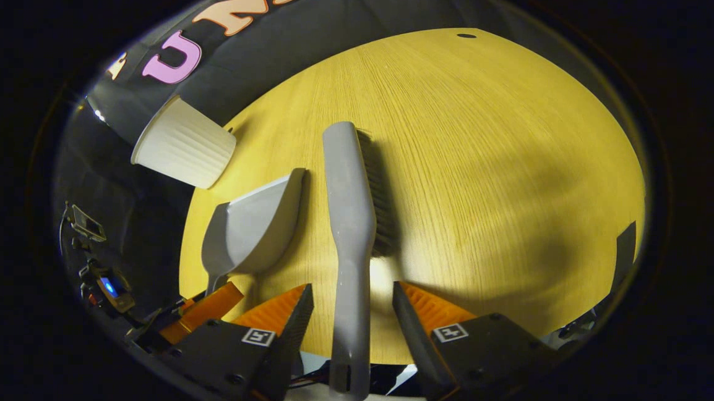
what is distance between the spot at pixel <422, 267> and the spot at pixel <385, 354>
(in cm) -> 9.9 centimeters
I want to know how far the spot at pixel <404, 276> is from the camera. (in cm) -> 15.2 centimeters
What is the distance between the camera and the spot at pixel <385, 354>? (in cm) -> 12.4 centimeters
How far off is the spot at pixel <257, 341> from whoever took this picture? (in cm) -> 5.1 centimeters
